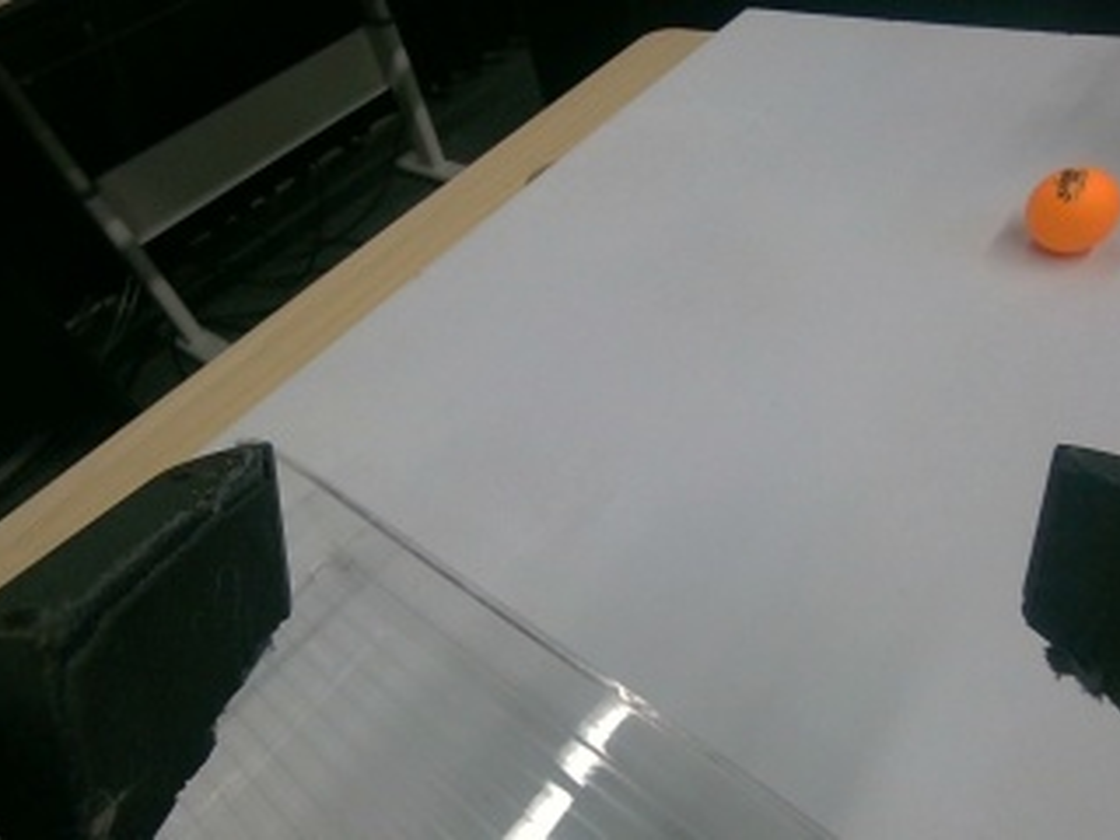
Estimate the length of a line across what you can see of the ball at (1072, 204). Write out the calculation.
Real size ≈ 4.1 cm
Edge pixels: (1072, 169), (1072, 257)
Size in pixels = 257 − 169 = 88 px
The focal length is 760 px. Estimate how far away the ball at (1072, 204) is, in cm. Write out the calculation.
Depth = focal length × real size ÷ size in pixels = 760 × 4.1 ÷ 88 = 35.4 cm
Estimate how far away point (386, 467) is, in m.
0.382
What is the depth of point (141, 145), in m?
1.598
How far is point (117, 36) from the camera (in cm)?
135.9
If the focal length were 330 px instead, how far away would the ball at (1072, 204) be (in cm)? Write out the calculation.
Depth = focal length × real size ÷ size in pixels = 330 × 4.1 ÷ 88 = 15.4 cm
